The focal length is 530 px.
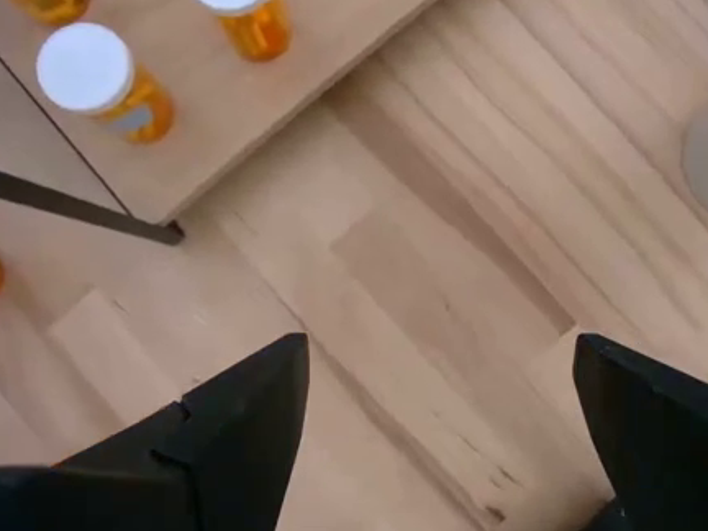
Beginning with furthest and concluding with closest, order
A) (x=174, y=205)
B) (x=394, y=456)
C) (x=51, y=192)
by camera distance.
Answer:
(x=394, y=456) → (x=174, y=205) → (x=51, y=192)

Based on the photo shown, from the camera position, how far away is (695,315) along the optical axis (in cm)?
35.0

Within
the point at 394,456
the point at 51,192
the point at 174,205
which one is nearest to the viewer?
the point at 51,192

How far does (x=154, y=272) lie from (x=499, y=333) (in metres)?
0.24

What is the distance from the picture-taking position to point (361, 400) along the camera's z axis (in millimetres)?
360

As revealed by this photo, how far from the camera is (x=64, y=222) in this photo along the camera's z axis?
383mm

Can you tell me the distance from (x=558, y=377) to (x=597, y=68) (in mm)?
221

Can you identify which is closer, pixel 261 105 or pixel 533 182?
pixel 261 105

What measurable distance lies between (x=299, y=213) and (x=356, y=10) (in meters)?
0.14

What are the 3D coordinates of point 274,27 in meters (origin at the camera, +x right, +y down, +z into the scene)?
(-0.045, -0.136, 0.307)

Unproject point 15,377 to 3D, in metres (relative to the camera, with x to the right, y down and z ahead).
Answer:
(-0.227, 0.076, 0.378)

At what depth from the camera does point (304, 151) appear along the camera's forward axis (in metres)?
0.38

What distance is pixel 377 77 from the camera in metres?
0.38

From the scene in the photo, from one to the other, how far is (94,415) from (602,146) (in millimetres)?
394

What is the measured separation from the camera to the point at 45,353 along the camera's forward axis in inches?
14.87

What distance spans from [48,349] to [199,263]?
0.12 m

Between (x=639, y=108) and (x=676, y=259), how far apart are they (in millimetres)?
110

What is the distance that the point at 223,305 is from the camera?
37.1 centimetres

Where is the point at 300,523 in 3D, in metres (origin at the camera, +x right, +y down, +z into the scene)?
(-0.034, 0.171, 0.357)

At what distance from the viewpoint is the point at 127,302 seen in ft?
1.23

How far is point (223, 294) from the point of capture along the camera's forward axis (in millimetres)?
372

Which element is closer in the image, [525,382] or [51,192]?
[51,192]

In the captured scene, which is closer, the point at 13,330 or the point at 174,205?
the point at 174,205
